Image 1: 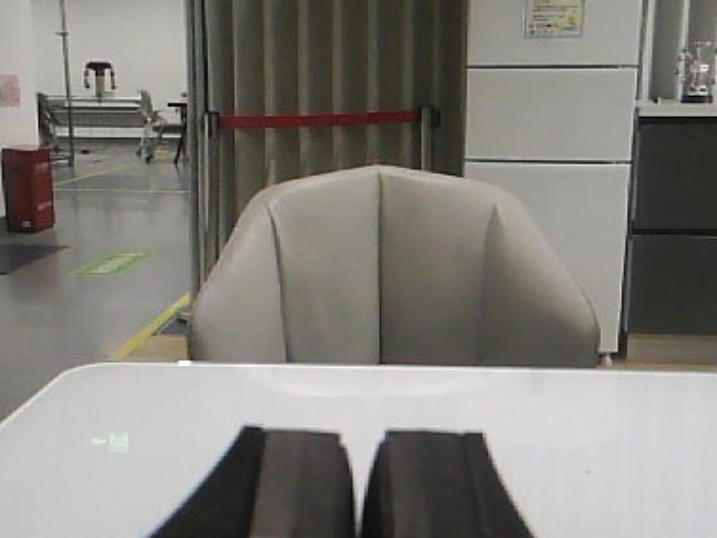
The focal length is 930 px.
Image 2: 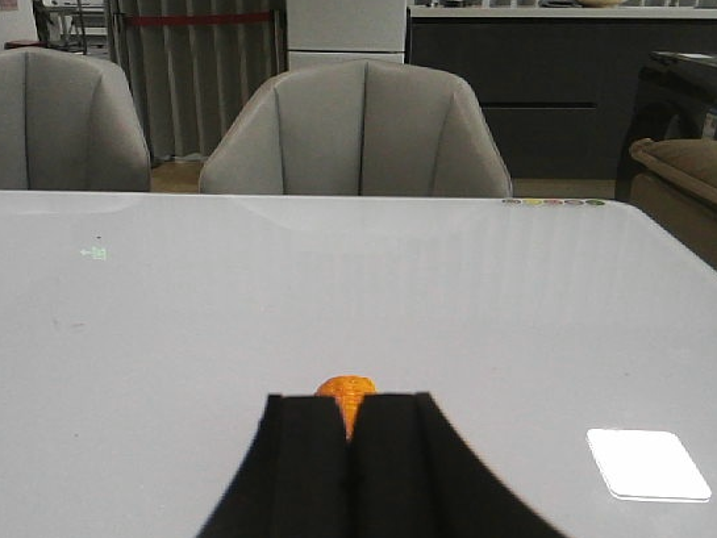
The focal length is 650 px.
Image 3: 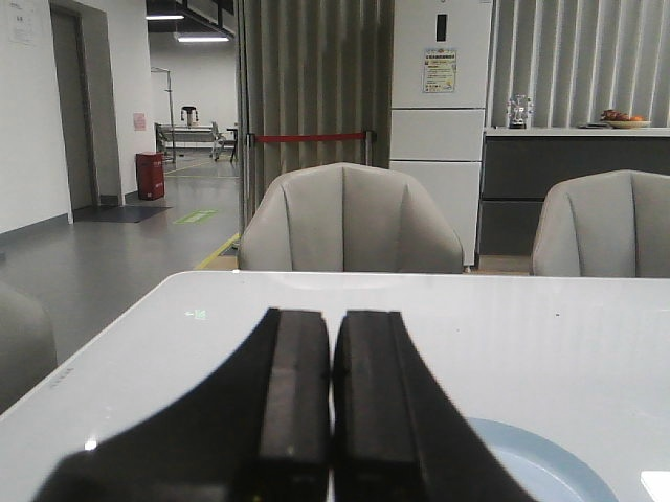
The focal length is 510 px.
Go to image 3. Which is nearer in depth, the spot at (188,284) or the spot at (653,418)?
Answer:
The spot at (653,418).
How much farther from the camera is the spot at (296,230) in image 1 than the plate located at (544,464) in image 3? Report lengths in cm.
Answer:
74.2 cm.
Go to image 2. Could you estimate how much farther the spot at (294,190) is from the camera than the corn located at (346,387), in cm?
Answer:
64.9 cm.
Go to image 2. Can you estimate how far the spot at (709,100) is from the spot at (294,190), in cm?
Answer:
127.3 cm.
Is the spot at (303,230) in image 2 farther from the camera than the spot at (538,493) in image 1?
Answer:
Yes.
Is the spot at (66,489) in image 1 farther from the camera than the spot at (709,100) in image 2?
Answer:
No.
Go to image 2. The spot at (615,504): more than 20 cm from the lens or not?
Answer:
Yes.
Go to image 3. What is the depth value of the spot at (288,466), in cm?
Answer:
6.9 cm.
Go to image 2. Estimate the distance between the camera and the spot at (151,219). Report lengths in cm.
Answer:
80.8 cm.
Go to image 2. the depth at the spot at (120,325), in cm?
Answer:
54.9 cm.
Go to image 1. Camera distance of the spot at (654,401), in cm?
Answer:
82.5 cm.
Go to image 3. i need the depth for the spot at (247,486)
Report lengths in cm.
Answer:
6.3 cm.
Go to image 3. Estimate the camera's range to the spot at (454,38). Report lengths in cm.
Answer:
291.2 cm.
